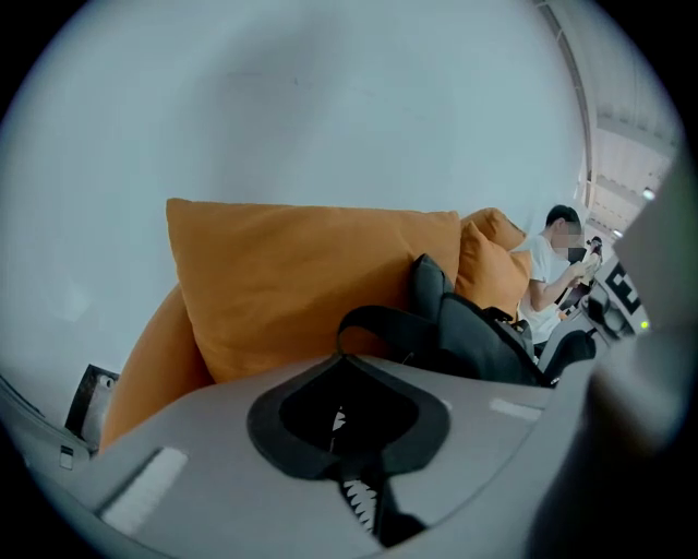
<question>Given point [356, 204] and point [269, 202], return the one closer to the camera.
[A] point [356, 204]
[B] point [269, 202]</question>
<answer>[B] point [269, 202]</answer>
<question>Point [300, 233] is how far from the camera?
[A] 287mm
[B] 140mm
[C] 200mm
[D] 410mm</question>
<answer>[C] 200mm</answer>
<question>Give me the range from the camera to point [311, 189].
[A] 690mm
[B] 324mm
[C] 152mm</question>
<answer>[B] 324mm</answer>
<question>If I'm looking through this camera, how far away is point [361, 171]?
[A] 332mm
[B] 208mm</question>
<answer>[A] 332mm</answer>
<question>Tell me the distance between the camera and point [247, 274].
[A] 276mm
[B] 174mm</question>
<answer>[B] 174mm</answer>
<question>Taking depth into account, what's the distance between point [300, 233] and point [269, 202]?
[A] 185mm
[B] 94mm
[C] 48mm</question>
<answer>[A] 185mm</answer>
